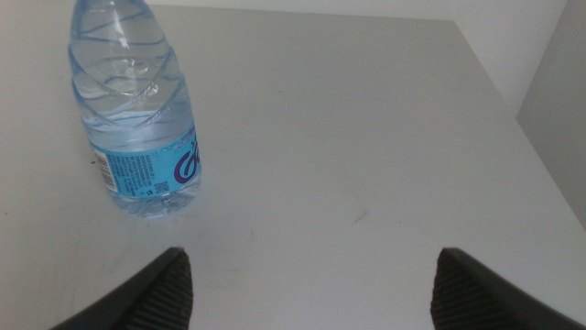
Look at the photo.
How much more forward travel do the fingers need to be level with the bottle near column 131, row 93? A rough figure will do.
Close to 12cm.
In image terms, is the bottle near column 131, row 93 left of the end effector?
yes
